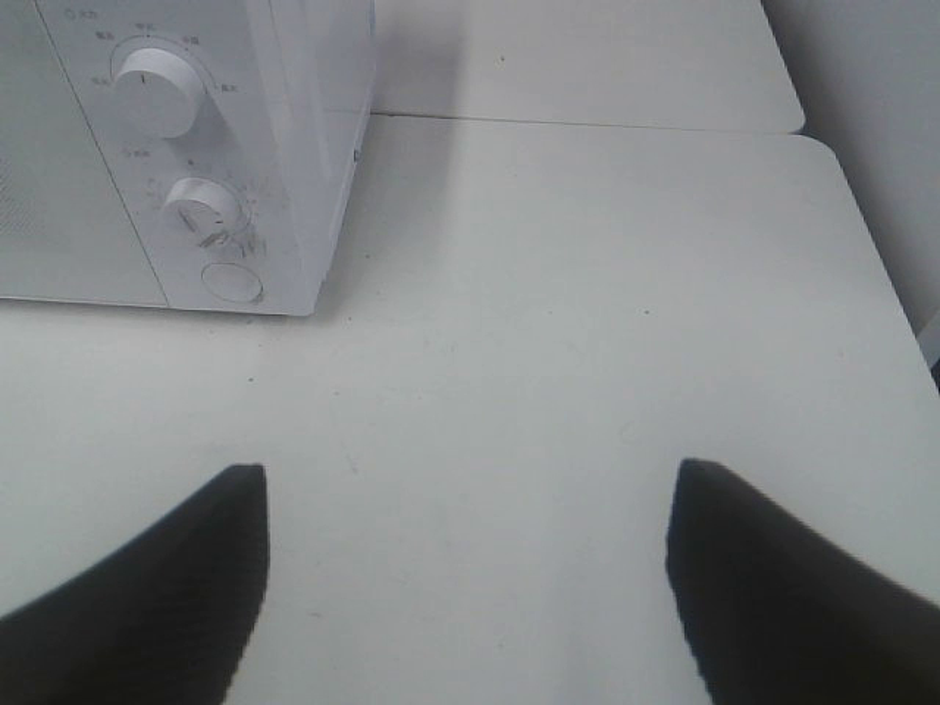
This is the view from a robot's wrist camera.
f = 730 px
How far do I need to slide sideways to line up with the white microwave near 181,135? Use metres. 0.138 m left.
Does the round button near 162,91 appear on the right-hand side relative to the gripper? No.
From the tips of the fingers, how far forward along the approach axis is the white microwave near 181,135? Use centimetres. About 27.9 cm.
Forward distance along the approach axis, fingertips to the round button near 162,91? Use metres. About 0.248 m.
